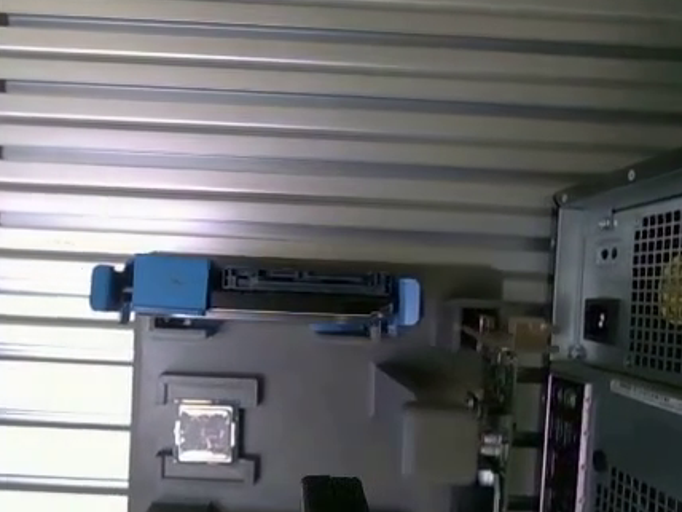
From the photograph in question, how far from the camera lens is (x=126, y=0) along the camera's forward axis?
0.376 m

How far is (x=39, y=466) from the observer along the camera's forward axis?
355 millimetres

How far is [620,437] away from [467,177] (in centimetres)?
16.9

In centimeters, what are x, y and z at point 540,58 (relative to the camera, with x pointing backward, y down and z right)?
(-39.8, -11.8, 11.9)

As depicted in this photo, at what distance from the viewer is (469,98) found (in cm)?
39.2

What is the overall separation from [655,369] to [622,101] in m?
0.179

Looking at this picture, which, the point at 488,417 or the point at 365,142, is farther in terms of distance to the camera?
the point at 365,142

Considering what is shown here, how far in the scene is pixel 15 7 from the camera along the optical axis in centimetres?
37.0

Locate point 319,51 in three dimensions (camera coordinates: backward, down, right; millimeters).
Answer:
(-385, -121, -13)

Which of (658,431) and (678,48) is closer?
(658,431)

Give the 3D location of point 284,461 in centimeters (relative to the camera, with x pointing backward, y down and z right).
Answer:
(-36.0, 12.1, -3.3)

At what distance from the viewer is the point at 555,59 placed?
1.307ft

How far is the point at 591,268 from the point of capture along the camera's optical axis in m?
0.368

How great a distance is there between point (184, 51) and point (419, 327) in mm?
215

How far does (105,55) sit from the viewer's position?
1.225ft

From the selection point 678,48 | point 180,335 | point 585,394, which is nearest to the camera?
point 585,394

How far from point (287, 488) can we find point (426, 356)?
113mm

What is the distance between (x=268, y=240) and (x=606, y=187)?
7.25 inches

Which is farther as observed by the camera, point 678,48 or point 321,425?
point 678,48

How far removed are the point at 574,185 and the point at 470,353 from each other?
0.364 ft

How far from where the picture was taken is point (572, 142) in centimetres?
39.7

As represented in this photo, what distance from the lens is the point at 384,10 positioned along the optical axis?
390 mm

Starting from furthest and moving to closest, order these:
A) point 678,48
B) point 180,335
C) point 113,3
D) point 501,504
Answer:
point 678,48 > point 113,3 > point 180,335 > point 501,504
